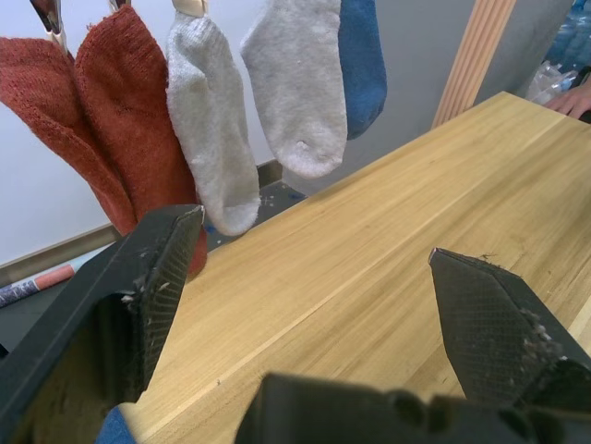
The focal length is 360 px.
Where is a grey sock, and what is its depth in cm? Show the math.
Position in the image: (290, 48)
Endpoints: (253, 91), (343, 86)
Size in pixels = sqrt((343 - 253)**2 + (91 - 86)**2) = 90 px
True size ~ 7.4 cm
Distance from the camera = focal length * true size / size in pixels = 360 * 7.4 / 90 = 29.6 cm
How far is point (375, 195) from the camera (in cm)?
38.0
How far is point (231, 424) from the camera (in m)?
0.24
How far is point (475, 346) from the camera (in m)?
0.08
